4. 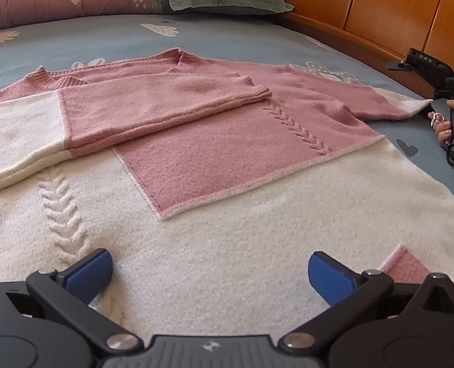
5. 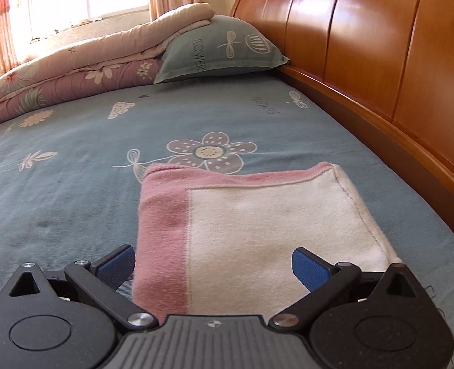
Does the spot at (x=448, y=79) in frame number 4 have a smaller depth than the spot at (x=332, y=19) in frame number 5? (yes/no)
yes
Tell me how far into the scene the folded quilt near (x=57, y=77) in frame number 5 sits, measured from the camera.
about 764 millimetres
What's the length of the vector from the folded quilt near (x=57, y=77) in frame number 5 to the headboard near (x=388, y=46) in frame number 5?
about 1094 millimetres
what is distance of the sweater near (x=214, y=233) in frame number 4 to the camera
about 172 millimetres
